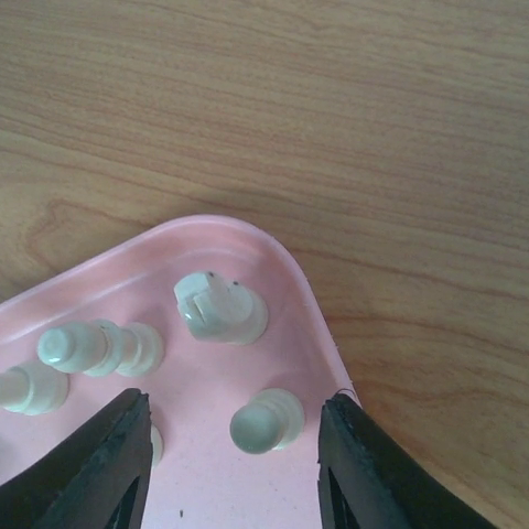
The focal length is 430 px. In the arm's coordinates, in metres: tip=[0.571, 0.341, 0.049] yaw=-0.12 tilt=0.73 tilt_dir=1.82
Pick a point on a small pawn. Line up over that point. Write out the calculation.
Small pawn: at (99, 347)
Spot straight below the gripper: (242, 415)
Gap right in the image ≈ -0.035 m
Gap up in the image ≈ 0.015 m
Image right, in the arm's axes = (cos(yaw), sin(yaw)) = (cos(-0.12), sin(-0.12)) = (0.993, -0.120)
Image up, in the arm's axes = (-sin(yaw), cos(yaw)) = (0.120, 0.993)
Move = gap right * image right + gap up * image up = -0.035 * (0.993, -0.120) + 0.015 * (0.120, 0.993) = (-0.033, 0.019) m
New position = tip + move = (0.571, 0.341) + (-0.033, 0.019) = (0.538, 0.360) m
Distance to move = sqrt((-0.033)^2 + 0.019^2) = 0.038 m
Lined up already (within 0.02 m)? 0.038 >= 0.02, so no
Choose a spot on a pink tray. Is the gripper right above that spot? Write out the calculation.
Pink tray: at (223, 487)
Spot straight below the gripper: (242, 415)
Gap right in the image ≈ -0.013 m
Gap up in the image ≈ -0.023 m
Image right, in the arm's axes = (cos(yaw), sin(yaw)) = (cos(-0.12), sin(-0.12)) = (0.993, -0.120)
Image up, in the arm's axes = (-sin(yaw), cos(yaw)) = (0.120, 0.993)
Move = gap right * image right + gap up * image up = -0.013 * (0.993, -0.120) + (-0.023) * (0.120, 0.993) = (-0.016, -0.021) m
New position = tip + move = (0.571, 0.341) + (-0.016, -0.021) = (0.555, 0.320) m
Distance to move = sqrt((-0.016)^2 + (-0.021)^2) = 0.026 m
Lined up (within 0.02 m)? 0.026 >= 0.02, so no
